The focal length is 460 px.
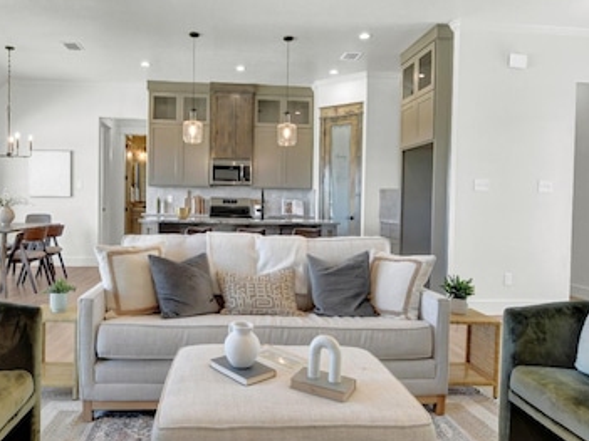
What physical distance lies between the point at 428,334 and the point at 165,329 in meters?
1.38

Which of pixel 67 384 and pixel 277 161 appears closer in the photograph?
pixel 67 384

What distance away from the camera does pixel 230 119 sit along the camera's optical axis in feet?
22.8

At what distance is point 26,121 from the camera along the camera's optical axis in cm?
675

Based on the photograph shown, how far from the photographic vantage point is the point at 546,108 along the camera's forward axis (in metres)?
4.87

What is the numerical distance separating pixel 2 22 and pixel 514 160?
17.7 feet

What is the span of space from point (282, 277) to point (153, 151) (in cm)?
475

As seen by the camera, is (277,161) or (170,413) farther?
(277,161)

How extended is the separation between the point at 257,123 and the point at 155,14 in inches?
115

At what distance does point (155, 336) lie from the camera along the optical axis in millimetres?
2300

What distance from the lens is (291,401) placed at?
1.50 m

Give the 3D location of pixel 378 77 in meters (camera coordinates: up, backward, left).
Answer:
(2.02, -6.65, -1.15)

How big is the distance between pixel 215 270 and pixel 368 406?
1571mm

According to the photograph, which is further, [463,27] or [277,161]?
[277,161]

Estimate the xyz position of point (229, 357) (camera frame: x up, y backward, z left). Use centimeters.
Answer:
(-50, -170, 25)

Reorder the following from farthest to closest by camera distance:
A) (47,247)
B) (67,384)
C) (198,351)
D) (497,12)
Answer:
1. (47,247)
2. (497,12)
3. (67,384)
4. (198,351)

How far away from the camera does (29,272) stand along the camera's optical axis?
5.02m

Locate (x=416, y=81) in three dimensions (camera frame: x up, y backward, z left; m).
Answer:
(1.55, -5.28, -1.32)

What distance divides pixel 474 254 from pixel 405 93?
204 centimetres

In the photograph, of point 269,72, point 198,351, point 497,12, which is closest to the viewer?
point 198,351

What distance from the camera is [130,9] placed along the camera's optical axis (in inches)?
165

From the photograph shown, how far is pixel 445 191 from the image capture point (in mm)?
4837

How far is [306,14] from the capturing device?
443 cm
